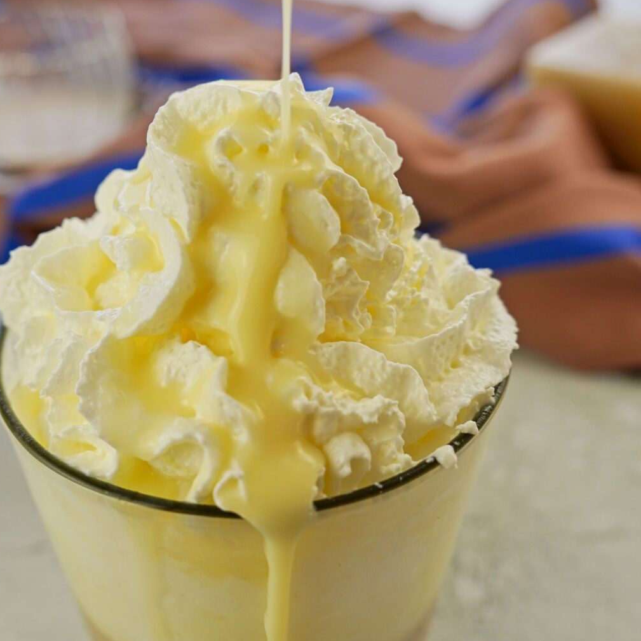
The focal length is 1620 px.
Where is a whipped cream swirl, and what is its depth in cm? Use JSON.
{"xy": [249, 312], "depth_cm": 26.4}
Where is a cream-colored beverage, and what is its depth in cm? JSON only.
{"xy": [251, 438], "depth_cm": 25.5}
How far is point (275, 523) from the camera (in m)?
0.252
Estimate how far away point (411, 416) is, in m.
0.267
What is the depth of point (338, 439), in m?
0.259
